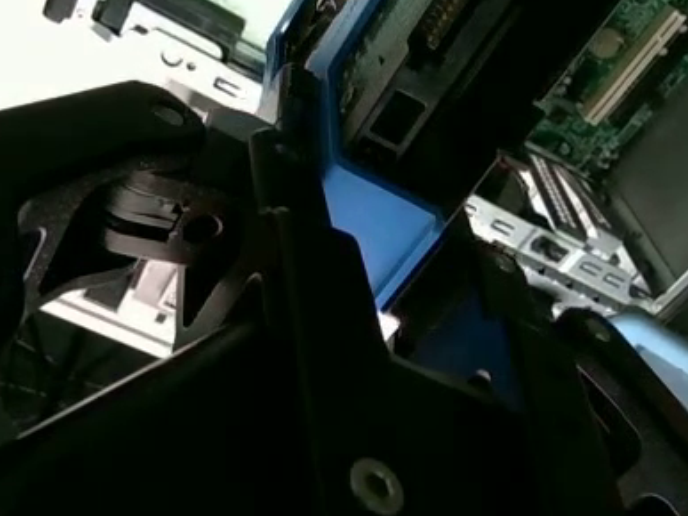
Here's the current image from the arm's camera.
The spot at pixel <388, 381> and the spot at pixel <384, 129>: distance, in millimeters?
62
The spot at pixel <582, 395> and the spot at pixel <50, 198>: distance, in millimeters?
74
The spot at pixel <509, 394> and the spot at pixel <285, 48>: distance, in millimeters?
140
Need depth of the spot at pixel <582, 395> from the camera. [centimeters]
9.8
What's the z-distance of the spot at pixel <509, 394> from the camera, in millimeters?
96
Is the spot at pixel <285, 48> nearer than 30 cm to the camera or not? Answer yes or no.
yes
